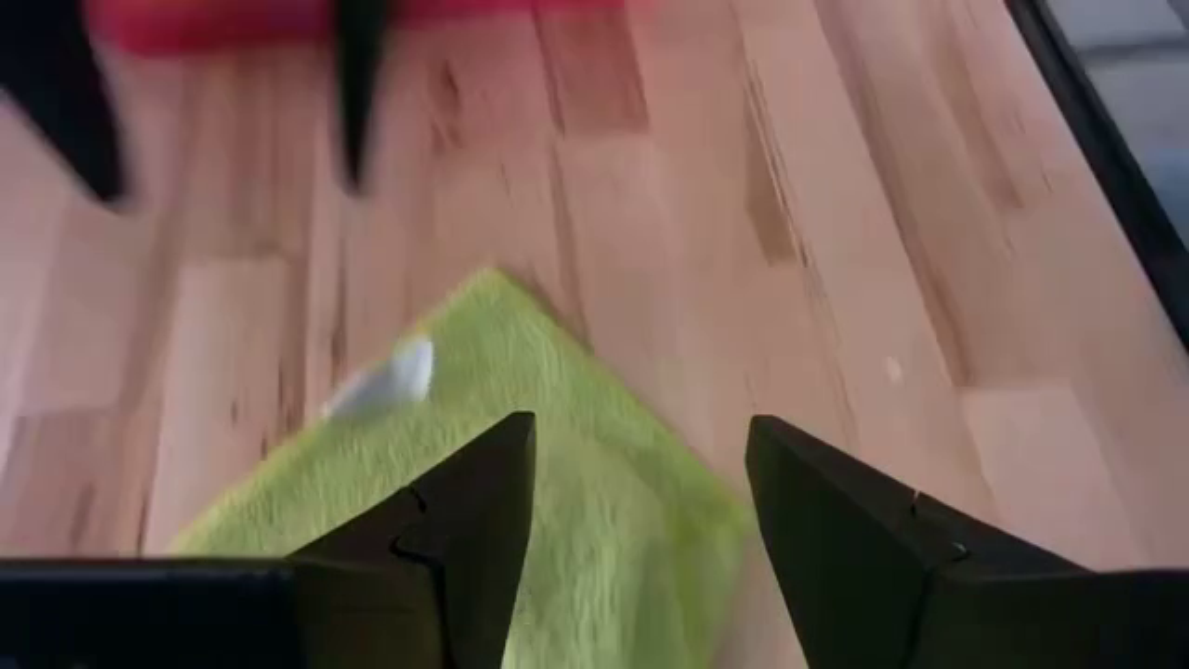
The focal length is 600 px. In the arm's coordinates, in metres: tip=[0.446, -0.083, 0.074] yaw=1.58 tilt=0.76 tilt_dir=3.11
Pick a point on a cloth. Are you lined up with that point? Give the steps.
Cloth: at (641, 523)
Where the gripper would land if it went straight down: (621, 510)
Error right in the picture ~ 0.007 m
Error up in the picture ~ -0.004 m
Picture right, in the arm's axes = (cos(yaw), sin(yaw)) = (cos(1.58), sin(1.58)) = (-0.009, 1.000)
Picture up, in the arm's axes = (-sin(yaw), cos(yaw)) = (-1.000, -0.009)
Move = error right * picture right + error up * picture up = 0.007 * (-0.009, 1.000) + (-0.004) * (-1.000, -0.009) = (0.004, 0.007) m
Target = tip + move = (0.446, -0.083) + (0.004, 0.007) = (0.450, -0.076) m
Distance to move = sqrt(0.004**2 + 0.007**2) = 0.008 m
Lined up (within 0.02 m)? 0.008 < 0.02, so yes
